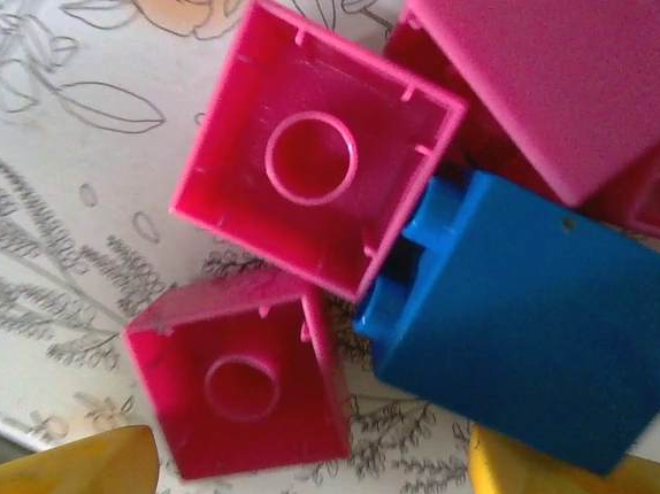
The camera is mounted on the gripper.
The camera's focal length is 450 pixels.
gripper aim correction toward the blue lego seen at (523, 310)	right: 27 millimetres; up: 43 millimetres
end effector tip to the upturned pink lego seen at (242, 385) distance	25 millimetres
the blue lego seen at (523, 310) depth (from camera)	59 millimetres
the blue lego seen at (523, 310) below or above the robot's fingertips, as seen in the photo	above
